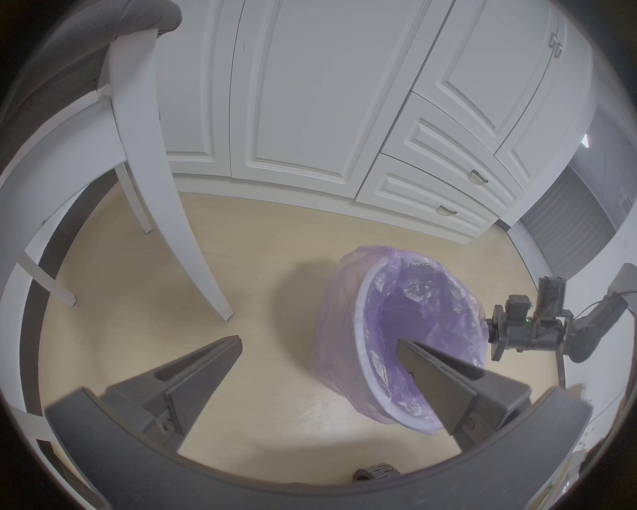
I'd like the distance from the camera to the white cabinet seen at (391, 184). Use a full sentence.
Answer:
The distance between the lens and the white cabinet seen at (391, 184) is 50.8 centimeters.
